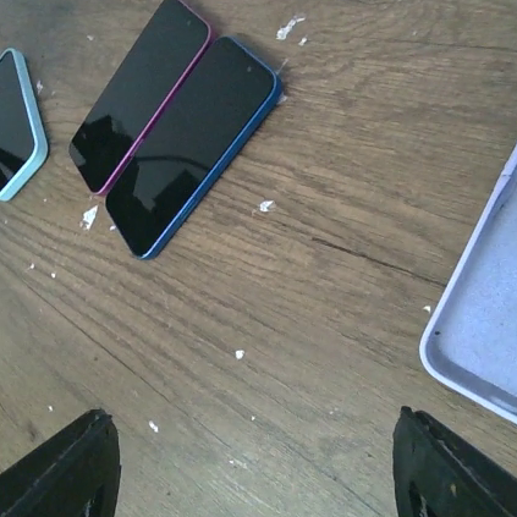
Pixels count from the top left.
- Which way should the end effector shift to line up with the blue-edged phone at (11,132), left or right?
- Left
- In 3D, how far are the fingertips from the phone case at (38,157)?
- 15.2 inches
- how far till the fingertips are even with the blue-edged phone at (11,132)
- 14.6 inches
